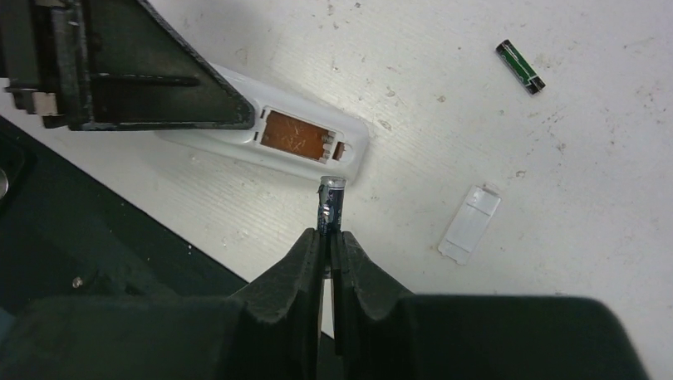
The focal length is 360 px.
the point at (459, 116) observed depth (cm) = 26
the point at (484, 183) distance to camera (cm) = 26
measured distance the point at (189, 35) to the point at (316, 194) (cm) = 16
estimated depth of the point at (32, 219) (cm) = 29
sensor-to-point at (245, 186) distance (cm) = 28
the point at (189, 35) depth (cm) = 28
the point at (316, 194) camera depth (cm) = 27
